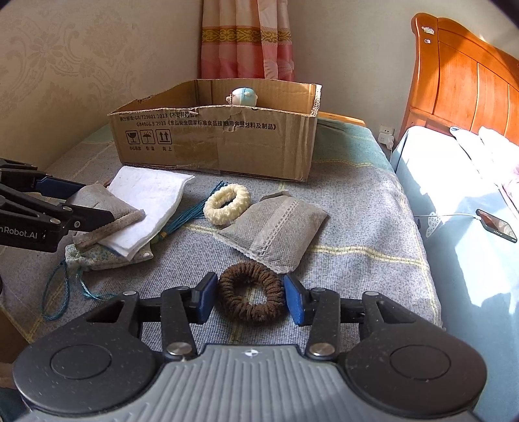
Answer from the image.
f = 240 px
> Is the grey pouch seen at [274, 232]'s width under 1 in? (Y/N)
N
